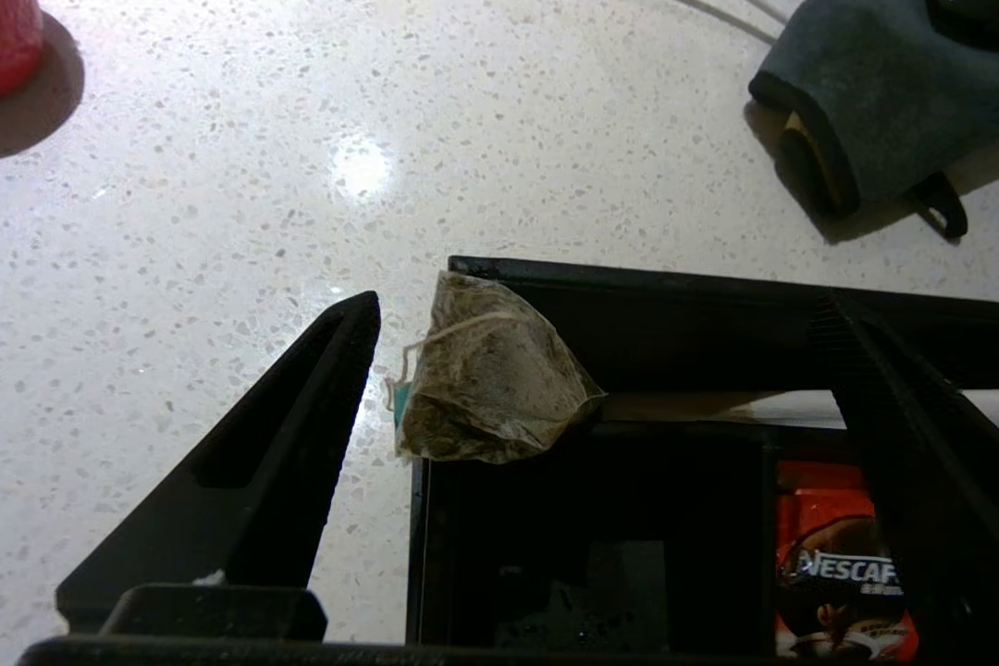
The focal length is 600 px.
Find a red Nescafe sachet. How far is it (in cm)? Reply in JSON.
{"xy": [834, 563], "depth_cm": 17.2}
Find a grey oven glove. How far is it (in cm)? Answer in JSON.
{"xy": [882, 92], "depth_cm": 26.5}
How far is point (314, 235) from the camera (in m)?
0.234
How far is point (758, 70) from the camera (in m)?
0.281
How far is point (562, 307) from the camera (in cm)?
14.7
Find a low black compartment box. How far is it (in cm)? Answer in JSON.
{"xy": [742, 305], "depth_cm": 14.9}
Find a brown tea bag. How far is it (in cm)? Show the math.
Location: (487, 383)
Opposite edges: (467, 460), (534, 308)
Size in the image = √((534 - 467)² + (460 - 308)²) = 166 px
Actual size ≈ 3.5 cm
Depth = focal length · actual size / size in the image = 600 · 3.5 / 166 = 12.7 cm
